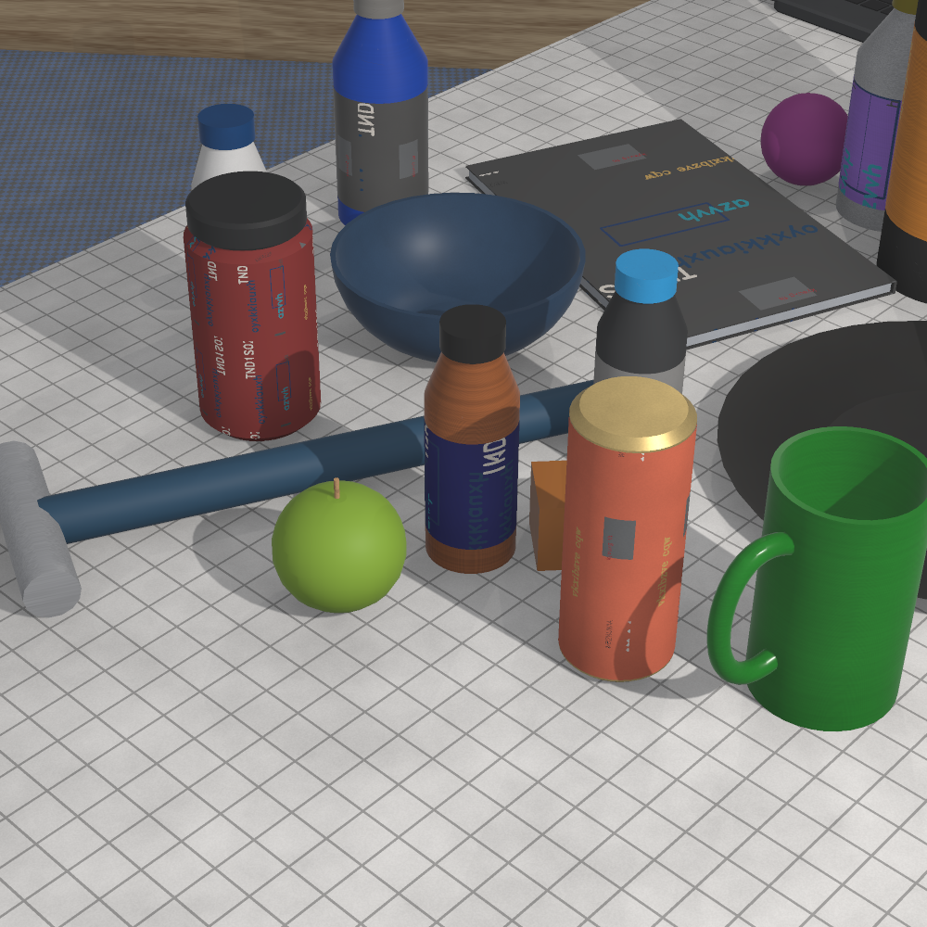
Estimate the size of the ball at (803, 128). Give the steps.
Physical size ≈ 5.8 cm
Edges: (796, 183), (808, 93)
Apparent size = sqrt((808 - 796)^2 + (183 - 93)^2) = 91 px
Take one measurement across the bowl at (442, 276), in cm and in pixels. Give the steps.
Physical size ≈ 13.7 cm
Edges: (337, 286), (584, 264)
Apparent size = sqrt((584 - 337)^2 + (286 - 264)^2) = 248 px
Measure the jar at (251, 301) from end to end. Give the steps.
Physical size ≈ 13.9 cm
Edges: (245, 172), (258, 440)
Apparent size = sqrt((258 - 245)^2 + (440 - 172)^2) = 268 px
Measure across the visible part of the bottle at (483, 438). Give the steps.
Physical size ≈ 4.3 cm
Edges: (425, 438), (518, 438)
Apparent size = 518 - 425 = 93 px
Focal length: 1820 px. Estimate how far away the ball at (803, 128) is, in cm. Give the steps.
Depth = focal length * physical size / apparent size = 1820 * 5.8 / 91 = 116.0 cm
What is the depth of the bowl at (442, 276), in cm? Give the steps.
Depth = focal length * physical size / apparent size = 1820 * 13.7 / 248 = 100.5 cm
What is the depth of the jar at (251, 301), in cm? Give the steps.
Depth = focal length * physical size / apparent size = 1820 * 13.9 / 268 = 94.4 cm
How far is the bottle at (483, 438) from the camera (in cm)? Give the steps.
Depth = focal length * physical size / apparent size = 1820 * 4.3 / 93 = 84.2 cm
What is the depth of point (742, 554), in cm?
73.8
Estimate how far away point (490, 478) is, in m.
0.845
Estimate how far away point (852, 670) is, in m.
0.771
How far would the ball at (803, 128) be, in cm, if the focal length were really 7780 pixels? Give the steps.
Depth = focal length * physical size / apparent size = 7780 * 5.8 / 91 = 495.9 cm
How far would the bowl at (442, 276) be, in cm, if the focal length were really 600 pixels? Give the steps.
Depth = focal length * physical size / apparent size = 600 * 13.7 / 248 = 33.1 cm
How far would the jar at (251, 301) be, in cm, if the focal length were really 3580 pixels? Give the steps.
Depth = focal length * physical size / apparent size = 3580 * 13.9 / 268 = 185.7 cm
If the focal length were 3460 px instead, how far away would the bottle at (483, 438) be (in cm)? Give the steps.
Depth = focal length * physical size / apparent size = 3460 * 4.3 / 93 = 160.0 cm
